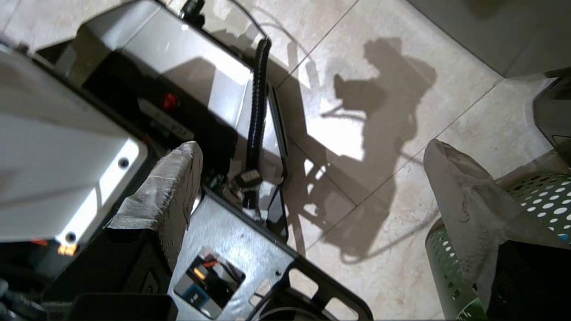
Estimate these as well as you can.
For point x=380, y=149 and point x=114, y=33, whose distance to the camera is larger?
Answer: point x=380, y=149
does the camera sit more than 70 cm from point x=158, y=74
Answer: no
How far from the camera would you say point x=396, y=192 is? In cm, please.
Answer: 72.2 cm
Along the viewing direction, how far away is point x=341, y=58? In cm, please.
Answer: 70.3 cm
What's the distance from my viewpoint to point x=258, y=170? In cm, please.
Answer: 50.3 cm
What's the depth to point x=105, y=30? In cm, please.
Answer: 50.1 cm
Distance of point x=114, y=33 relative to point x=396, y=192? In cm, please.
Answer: 65.8 cm
